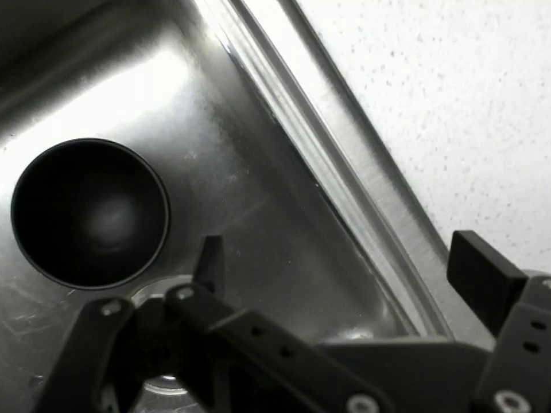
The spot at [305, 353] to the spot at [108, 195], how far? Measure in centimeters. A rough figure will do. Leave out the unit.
30
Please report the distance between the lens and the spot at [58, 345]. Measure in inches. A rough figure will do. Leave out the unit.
14
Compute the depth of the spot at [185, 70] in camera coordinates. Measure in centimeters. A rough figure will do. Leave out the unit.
34
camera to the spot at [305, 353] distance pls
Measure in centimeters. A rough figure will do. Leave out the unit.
8
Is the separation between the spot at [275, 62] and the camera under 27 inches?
Yes
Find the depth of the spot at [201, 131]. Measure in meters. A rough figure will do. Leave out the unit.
0.35
